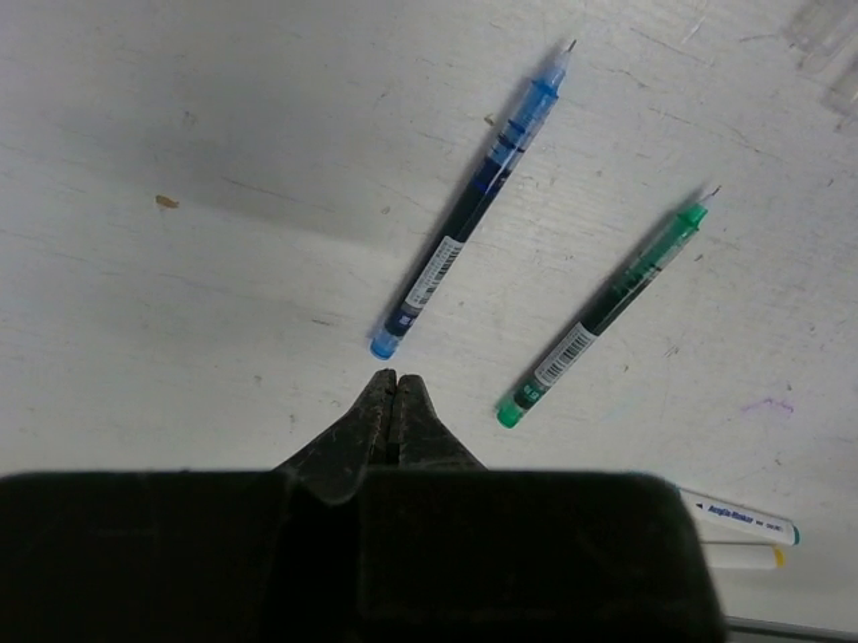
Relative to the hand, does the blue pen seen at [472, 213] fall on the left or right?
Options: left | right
right
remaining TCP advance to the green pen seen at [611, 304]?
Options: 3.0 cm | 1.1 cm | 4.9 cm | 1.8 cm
4.9 cm
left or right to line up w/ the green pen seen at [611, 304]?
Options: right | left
right
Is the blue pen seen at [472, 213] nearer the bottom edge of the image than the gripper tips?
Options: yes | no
no
